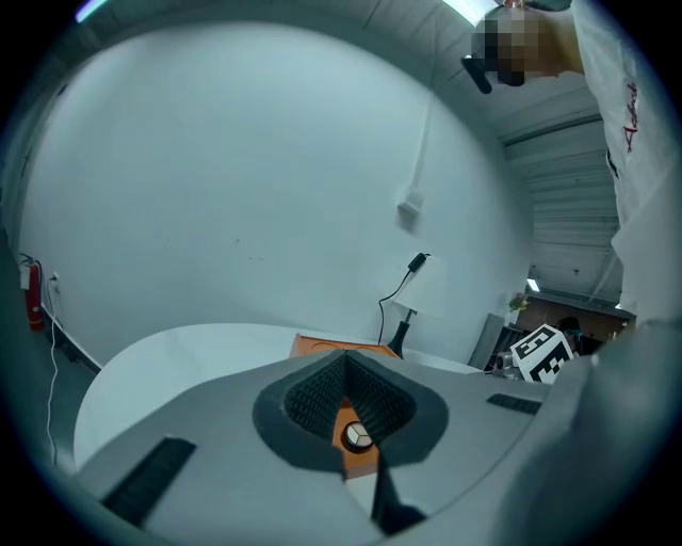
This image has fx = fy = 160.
(1) Depth of pixel (x=282, y=324) from the viewer? (in centimetres) Round it. Number only.
Solution: 50
(2) Depth of pixel (x=234, y=256) from the viewer? (in centimetres) Round it. Number only.
Solution: 44
(3) Depth of pixel (x=454, y=323) from the viewer? (in centimetres) Round it. Number only.
Solution: 78
(4) Depth of pixel (x=431, y=165) from the viewer? (in centimetres) Round it. Number only.
Solution: 61
(5) Depth of pixel (x=475, y=369) from the viewer? (in centimetres) Round it. Number only.
Solution: 55
